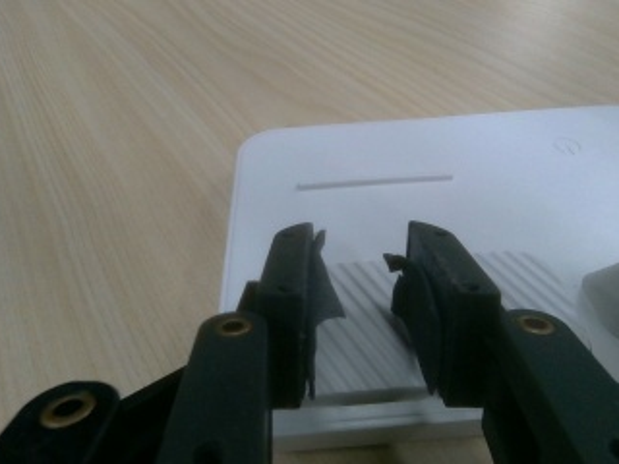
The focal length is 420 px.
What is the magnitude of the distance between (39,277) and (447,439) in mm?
144

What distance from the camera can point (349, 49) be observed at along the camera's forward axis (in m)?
0.24

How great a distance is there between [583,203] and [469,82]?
0.323 feet

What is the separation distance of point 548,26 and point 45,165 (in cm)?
28.8

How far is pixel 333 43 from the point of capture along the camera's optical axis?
0.25 metres

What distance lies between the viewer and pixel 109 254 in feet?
0.52

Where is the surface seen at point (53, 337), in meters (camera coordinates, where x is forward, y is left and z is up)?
(0.137, 0.082, -0.034)

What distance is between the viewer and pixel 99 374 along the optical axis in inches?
5.04

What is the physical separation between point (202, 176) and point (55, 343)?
8.2cm

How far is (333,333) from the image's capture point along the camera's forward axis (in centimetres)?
9.5

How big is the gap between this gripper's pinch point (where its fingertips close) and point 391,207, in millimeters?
44

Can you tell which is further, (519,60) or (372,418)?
(519,60)

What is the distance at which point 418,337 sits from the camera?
8.6cm

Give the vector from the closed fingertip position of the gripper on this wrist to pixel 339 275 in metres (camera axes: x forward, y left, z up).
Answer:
(0.000, 0.004, -0.005)

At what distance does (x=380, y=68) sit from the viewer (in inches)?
9.00

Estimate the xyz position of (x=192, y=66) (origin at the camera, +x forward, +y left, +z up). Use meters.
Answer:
(0.240, 0.066, 0.094)

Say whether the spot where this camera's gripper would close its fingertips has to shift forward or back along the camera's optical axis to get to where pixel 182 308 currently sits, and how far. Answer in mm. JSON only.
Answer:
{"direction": "forward", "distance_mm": 28}

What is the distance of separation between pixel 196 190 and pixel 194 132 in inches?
1.56

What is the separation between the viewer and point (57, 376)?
12.8 centimetres

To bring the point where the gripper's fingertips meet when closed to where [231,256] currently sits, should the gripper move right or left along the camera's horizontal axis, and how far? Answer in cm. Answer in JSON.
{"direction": "left", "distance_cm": 3.8}

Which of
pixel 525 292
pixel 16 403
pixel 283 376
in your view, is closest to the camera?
pixel 283 376

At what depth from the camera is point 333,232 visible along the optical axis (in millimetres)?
141

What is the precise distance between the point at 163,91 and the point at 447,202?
161 mm

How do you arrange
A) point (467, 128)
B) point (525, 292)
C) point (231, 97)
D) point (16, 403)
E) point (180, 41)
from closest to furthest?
point (525, 292), point (16, 403), point (467, 128), point (231, 97), point (180, 41)

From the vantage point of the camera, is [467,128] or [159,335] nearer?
[159,335]

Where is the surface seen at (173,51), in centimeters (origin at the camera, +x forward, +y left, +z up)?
(25.3, 8.1, 10.8)

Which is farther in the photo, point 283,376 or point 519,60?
point 519,60
